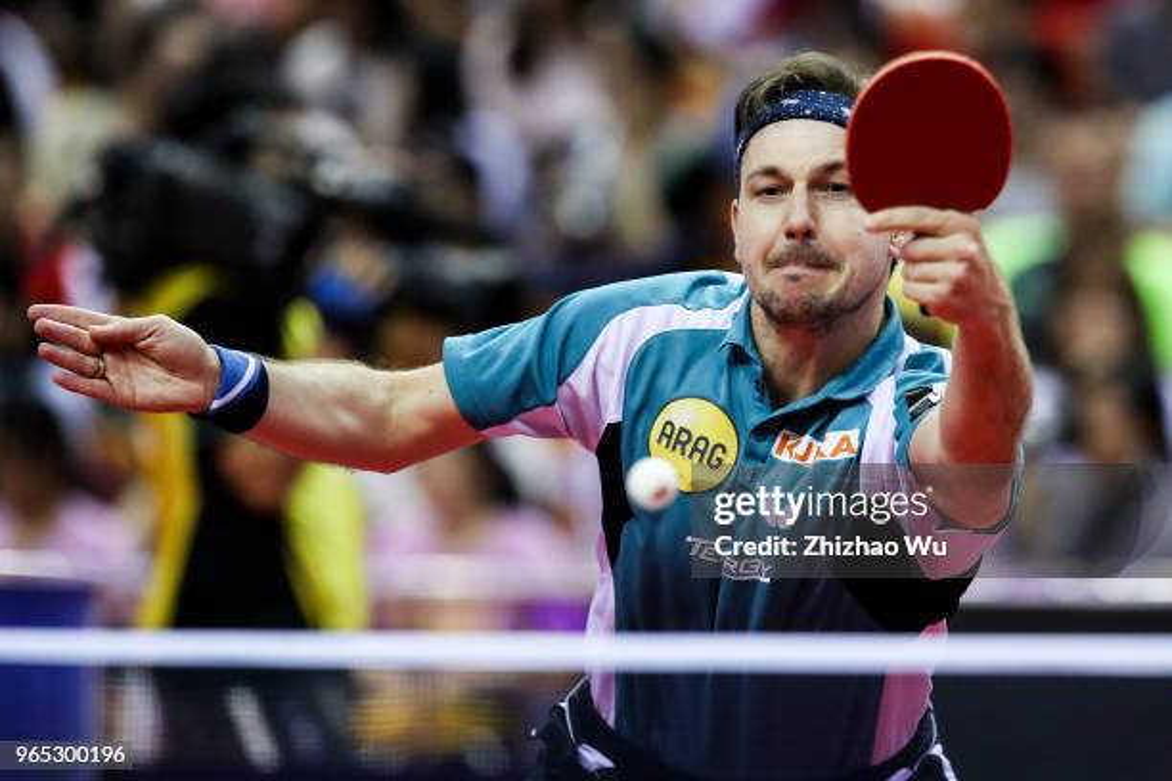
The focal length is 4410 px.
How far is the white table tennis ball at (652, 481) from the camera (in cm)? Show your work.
Edge pixels: (624, 484), (679, 484)
Actual span ≈ 9.3 cm
Span in pixels = 679 - 624 = 55 px
Distance = focal length × actual span / span in pixels = 4410 × 9.3 / 55 = 745.7 cm
